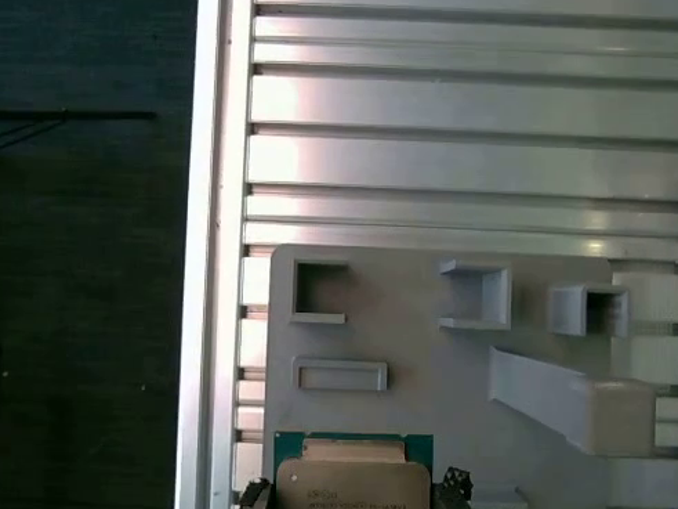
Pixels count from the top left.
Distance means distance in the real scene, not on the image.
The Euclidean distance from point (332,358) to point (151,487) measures 0.99 meters.
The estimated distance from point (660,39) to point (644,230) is 0.13 meters.
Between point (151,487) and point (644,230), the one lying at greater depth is point (151,487).
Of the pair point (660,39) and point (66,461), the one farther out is point (66,461).
